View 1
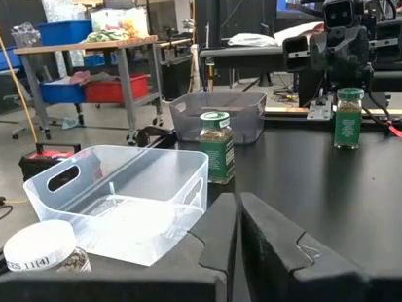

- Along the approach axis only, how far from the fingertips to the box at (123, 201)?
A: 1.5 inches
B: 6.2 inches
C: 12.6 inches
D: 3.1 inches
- C
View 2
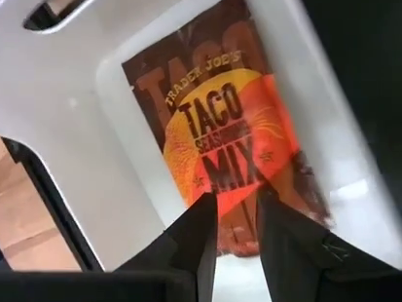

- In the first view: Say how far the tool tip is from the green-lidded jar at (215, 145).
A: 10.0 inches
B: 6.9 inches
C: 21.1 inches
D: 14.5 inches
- D
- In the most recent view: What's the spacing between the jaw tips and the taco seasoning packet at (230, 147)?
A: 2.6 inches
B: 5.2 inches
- A
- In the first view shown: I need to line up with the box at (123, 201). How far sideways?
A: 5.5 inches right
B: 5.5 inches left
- B
